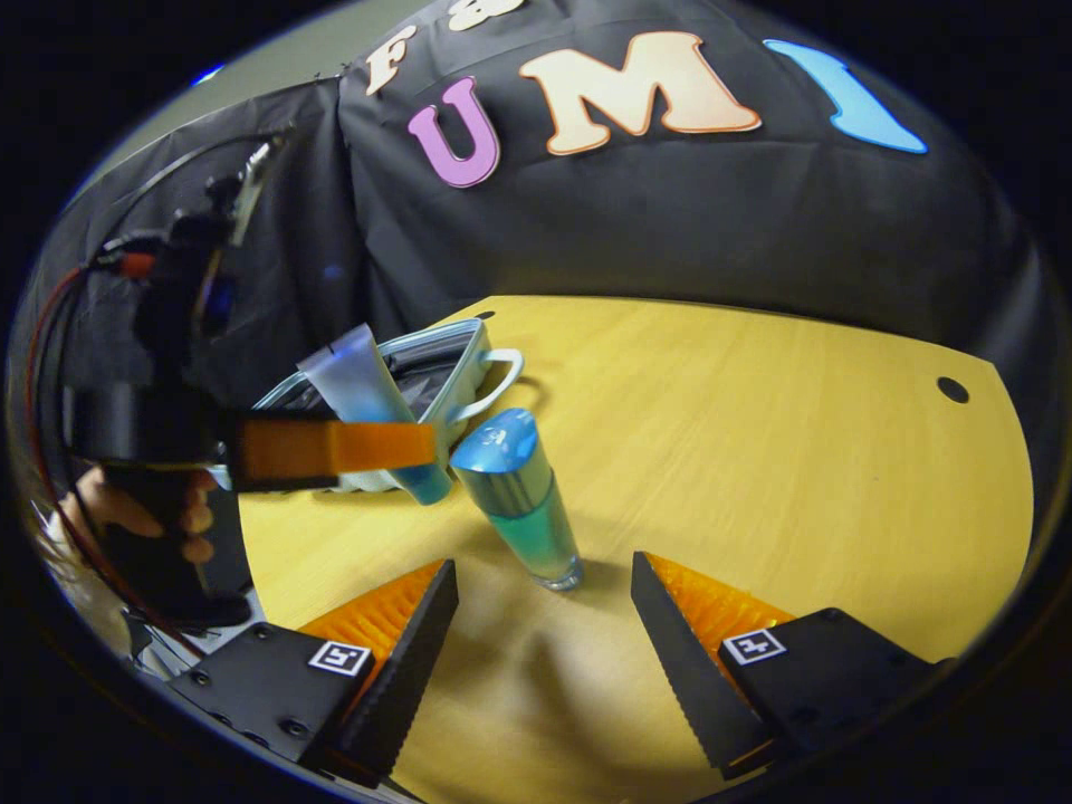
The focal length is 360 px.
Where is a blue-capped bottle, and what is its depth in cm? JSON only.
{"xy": [501, 465], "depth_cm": 13.8}
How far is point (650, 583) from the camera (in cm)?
13.0
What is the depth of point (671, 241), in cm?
51.6
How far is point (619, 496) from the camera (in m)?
0.283
